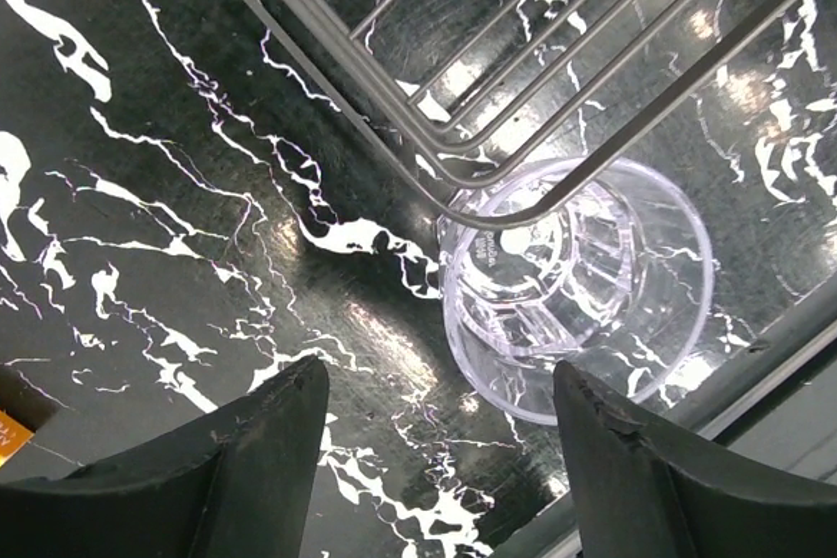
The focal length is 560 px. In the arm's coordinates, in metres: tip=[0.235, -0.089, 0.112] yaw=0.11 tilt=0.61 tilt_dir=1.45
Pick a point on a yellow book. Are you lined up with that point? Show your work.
Yellow book: pixel (7, 435)
Going straight down, the gripper lands at: (410, 279)
Gap right in the picture ≈ -0.168 m
Gap up in the picture ≈ -0.059 m
Picture right, in the arm's axes = (cos(yaw), sin(yaw)) = (cos(0.11), sin(0.11)) = (0.994, 0.110)
Picture up, in the arm's axes = (-sin(yaw), cos(yaw)) = (-0.110, 0.994)
Move = gap right * picture right + gap up * picture up = -0.168 * (0.994, 0.110) + (-0.059) * (-0.110, 0.994) = (-0.161, -0.077) m
Target = tip + move = (0.235, -0.089) + (-0.161, -0.077) = (0.074, -0.166) m
Distance to move = sqrt((-0.161)^2 + (-0.077)^2) = 0.178 m
Lined up (within 0.02 m)? 0.178 >= 0.02, so no
